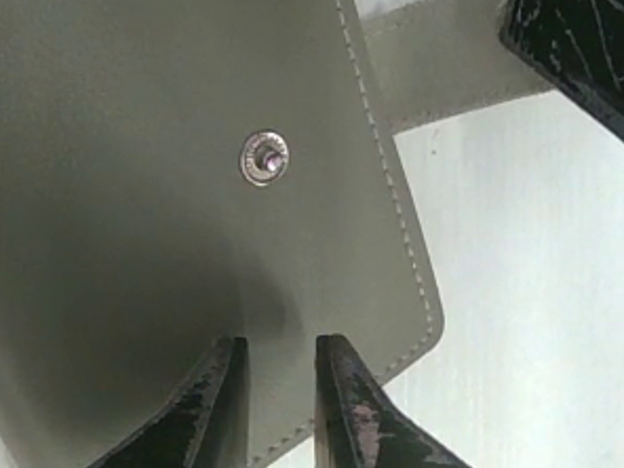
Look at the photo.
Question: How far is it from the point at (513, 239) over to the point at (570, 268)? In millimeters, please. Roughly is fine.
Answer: 20 millimetres

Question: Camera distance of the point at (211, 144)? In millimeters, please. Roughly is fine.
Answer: 139 millimetres

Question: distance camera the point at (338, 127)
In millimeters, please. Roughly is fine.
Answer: 151 millimetres

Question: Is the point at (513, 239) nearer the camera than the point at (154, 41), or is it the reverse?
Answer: the point at (154, 41)

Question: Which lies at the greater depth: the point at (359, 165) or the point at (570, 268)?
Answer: the point at (570, 268)

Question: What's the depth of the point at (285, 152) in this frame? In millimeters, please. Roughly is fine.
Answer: 147 millimetres

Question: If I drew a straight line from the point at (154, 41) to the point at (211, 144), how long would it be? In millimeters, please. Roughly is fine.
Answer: 18 millimetres

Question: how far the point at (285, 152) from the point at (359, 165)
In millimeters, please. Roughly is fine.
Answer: 15 millimetres

